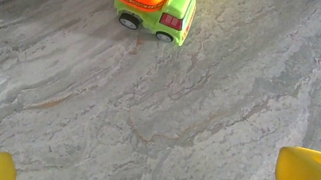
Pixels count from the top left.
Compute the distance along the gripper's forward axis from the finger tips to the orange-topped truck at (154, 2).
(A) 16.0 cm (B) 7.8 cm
B
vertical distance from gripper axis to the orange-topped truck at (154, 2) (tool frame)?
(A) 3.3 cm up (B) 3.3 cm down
A
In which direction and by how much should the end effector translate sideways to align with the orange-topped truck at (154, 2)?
0.6 cm right
